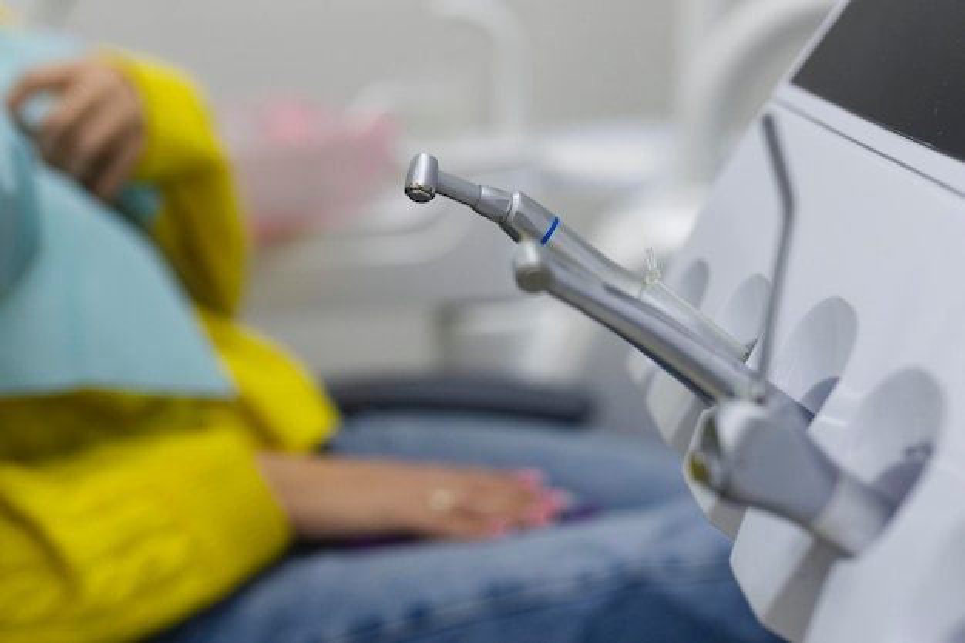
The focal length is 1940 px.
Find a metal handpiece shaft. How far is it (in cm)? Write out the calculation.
Position in the image: (560, 242)
Endpoints: (412, 162), (748, 350)
Apparent size = √((748 - 412)² + (350 - 162)²) = 385 px
True size ≈ 12.5 cm
Depth = focal length × true size / apparent size = 1940 × 12.5 / 385 = 63.0 cm
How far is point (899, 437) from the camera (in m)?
0.608
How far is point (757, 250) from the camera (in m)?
0.682
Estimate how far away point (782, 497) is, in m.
0.586
